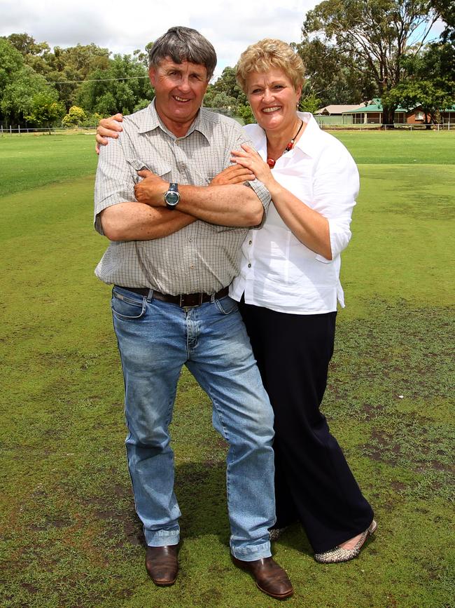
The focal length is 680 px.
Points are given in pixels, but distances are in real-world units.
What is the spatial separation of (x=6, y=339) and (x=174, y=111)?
3.44 metres

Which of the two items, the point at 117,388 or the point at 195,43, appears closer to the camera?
the point at 195,43

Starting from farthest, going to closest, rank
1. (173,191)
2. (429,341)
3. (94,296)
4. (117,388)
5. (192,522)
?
(94,296)
(429,341)
(117,388)
(192,522)
(173,191)

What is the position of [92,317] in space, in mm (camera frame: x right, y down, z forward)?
(-1200, 118, 6035)

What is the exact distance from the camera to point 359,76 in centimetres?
7400

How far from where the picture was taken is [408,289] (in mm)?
6785

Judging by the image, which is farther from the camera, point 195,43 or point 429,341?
point 429,341

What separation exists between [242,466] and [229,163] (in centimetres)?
120

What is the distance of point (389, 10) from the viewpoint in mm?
67438

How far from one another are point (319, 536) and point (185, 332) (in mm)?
1034

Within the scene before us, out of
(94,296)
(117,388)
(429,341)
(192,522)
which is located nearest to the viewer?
(192,522)

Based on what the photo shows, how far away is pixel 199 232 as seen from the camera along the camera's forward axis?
262 centimetres

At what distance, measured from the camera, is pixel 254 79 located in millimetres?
2695

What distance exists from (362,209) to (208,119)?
9401mm

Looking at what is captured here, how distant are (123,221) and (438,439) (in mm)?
2307

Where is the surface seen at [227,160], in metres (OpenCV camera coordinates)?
(0.00, -0.56, 2.68)

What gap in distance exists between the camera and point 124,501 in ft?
10.7

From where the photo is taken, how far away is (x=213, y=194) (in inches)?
99.2

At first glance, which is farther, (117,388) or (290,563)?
(117,388)

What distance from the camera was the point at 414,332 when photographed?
18.3ft

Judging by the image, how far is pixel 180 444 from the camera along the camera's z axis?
3.80m

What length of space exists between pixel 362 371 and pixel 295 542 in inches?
78.6

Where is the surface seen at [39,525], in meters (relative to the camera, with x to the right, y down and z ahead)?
(-0.84, 0.99, 3.06)
